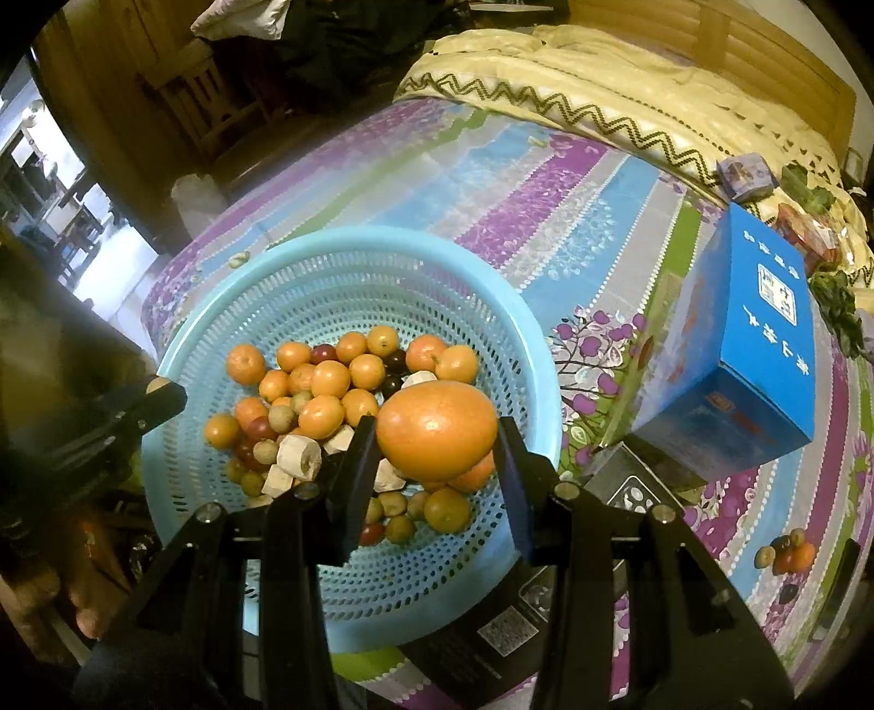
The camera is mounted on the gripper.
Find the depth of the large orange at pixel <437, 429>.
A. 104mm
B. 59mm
A.
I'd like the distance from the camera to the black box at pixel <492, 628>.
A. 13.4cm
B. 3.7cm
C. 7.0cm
A.
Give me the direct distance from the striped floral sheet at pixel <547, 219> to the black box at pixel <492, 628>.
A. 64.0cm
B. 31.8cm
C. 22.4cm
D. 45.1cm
D.
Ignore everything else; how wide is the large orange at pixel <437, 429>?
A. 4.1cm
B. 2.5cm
A.
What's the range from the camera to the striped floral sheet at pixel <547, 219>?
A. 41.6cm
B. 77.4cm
A.
